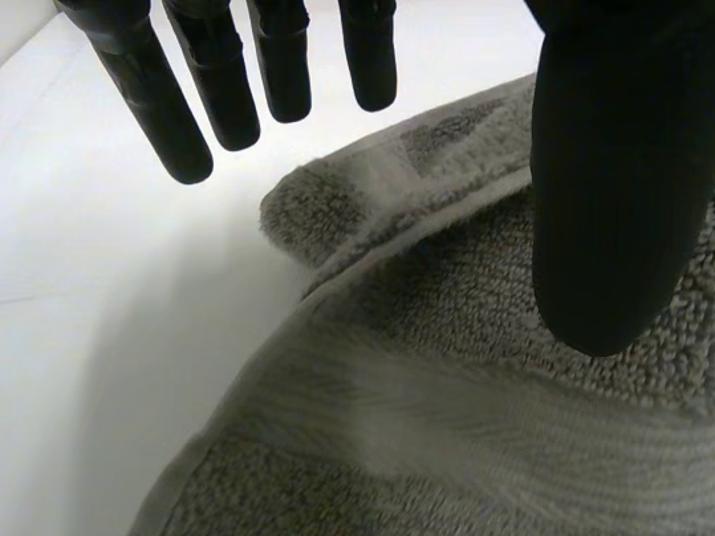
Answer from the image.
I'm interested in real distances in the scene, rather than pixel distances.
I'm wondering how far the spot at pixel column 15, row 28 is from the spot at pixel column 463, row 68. 443 millimeters
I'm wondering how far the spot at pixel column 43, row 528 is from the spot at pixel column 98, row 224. 171 millimeters
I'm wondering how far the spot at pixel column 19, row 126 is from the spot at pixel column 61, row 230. 142 millimeters
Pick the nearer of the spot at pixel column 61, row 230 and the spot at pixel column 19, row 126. the spot at pixel column 61, row 230
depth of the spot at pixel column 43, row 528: 190 millimeters
